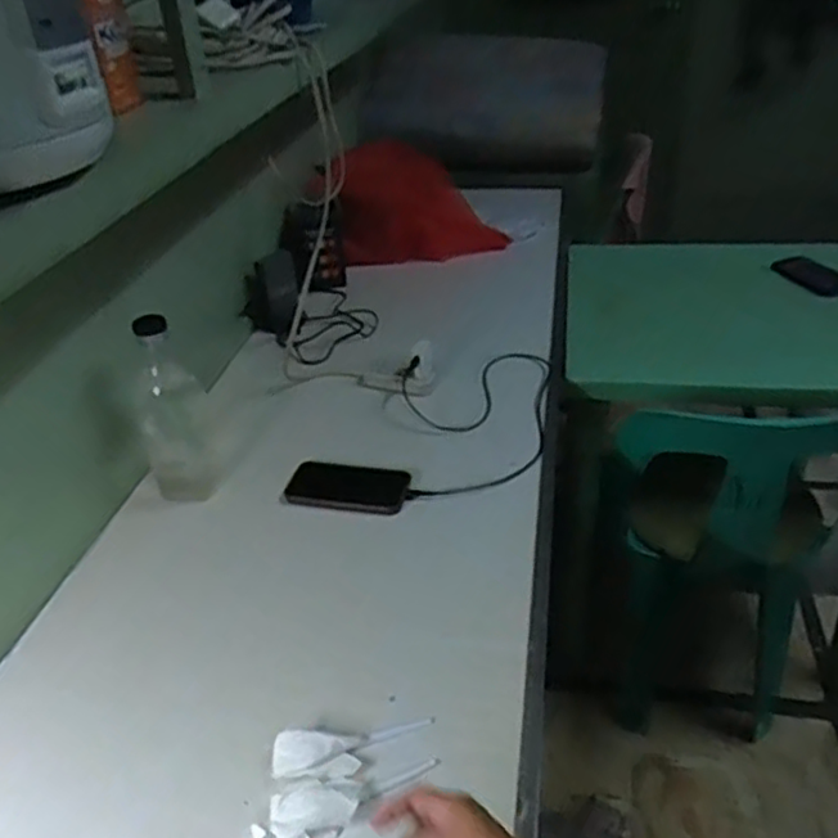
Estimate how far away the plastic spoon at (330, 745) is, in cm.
72.3
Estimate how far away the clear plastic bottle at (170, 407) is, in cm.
102.0
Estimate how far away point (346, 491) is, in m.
1.049
